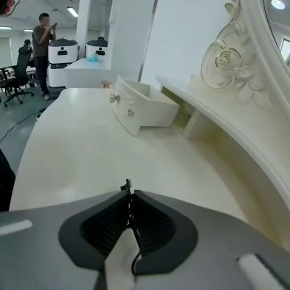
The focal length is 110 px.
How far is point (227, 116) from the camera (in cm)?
15.9
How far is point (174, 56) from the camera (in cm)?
46.5
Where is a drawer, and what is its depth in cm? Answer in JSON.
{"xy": [145, 107], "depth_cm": 18.7}
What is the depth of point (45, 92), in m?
1.891
